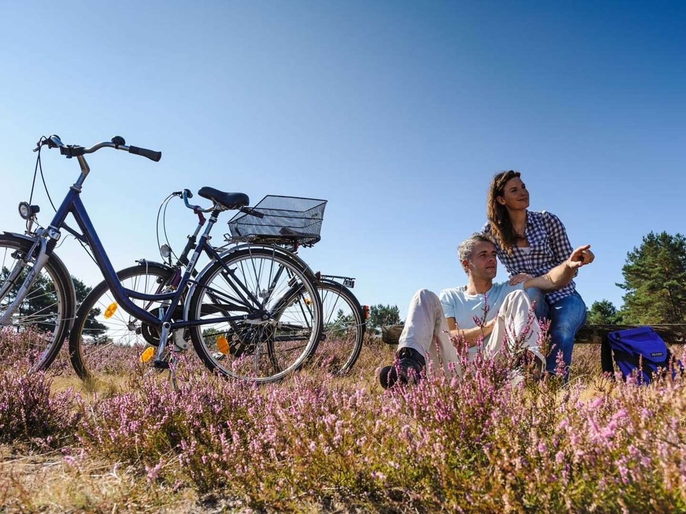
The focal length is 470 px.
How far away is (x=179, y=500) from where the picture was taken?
5.64 ft

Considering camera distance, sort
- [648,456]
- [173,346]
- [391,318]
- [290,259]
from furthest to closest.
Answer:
[391,318] → [290,259] → [173,346] → [648,456]

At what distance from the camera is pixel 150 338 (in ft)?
13.3

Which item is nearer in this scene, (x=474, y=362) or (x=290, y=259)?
(x=474, y=362)

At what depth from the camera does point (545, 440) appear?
1.55 m

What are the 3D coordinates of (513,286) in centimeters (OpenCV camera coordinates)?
(140, 24, 383)

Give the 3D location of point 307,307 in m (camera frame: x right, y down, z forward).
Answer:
(-0.33, 0.48, 4.47)

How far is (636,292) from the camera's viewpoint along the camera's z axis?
2916cm

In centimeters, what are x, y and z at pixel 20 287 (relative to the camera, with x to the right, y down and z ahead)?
(-235, 22, 341)

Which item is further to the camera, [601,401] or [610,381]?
[610,381]

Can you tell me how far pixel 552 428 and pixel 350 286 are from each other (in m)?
3.26

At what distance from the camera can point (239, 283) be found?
409cm

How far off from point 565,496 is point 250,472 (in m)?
1.02

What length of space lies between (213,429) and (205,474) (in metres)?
0.22

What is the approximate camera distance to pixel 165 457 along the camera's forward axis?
2.06 meters

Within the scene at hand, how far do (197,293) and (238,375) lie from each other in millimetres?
828

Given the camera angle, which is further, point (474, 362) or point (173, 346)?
point (173, 346)

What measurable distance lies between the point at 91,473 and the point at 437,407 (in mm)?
1502

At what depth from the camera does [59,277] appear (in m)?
3.58

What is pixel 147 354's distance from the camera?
3.67 meters

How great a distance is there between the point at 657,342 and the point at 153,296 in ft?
13.5

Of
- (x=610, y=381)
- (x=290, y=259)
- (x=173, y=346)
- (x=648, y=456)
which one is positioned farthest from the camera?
(x=290, y=259)

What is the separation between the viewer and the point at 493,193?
4461 millimetres
